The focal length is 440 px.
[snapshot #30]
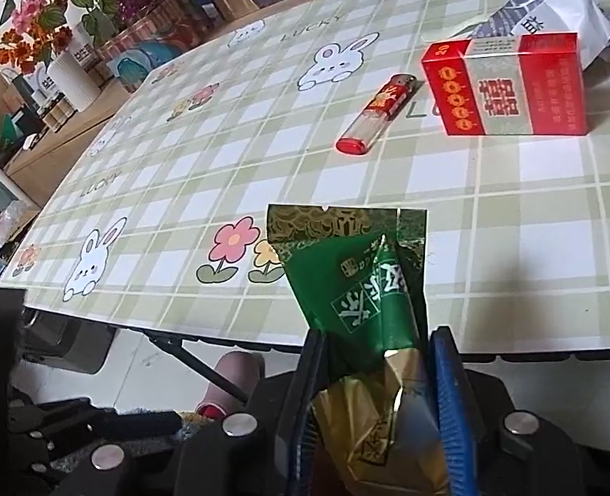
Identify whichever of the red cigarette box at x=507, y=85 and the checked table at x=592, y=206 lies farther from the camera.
The red cigarette box

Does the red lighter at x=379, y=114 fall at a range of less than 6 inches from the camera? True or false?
False

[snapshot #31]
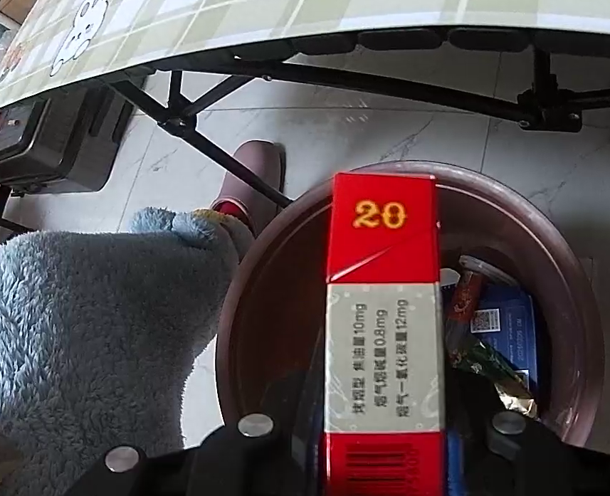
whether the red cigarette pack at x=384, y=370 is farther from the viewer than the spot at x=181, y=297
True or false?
False

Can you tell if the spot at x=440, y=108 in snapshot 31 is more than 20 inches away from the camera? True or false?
True

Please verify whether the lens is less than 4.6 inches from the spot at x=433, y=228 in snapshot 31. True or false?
True

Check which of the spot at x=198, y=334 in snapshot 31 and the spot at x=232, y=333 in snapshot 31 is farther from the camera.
The spot at x=198, y=334 in snapshot 31

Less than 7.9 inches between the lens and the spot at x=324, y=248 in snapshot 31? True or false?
False

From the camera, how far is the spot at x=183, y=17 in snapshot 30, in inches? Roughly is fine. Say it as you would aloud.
Thirty-four inches

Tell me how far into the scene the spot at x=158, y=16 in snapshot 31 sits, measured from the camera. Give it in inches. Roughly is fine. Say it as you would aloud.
Eight inches

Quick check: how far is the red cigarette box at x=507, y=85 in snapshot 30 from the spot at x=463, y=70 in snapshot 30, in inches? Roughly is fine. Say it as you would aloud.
One inch

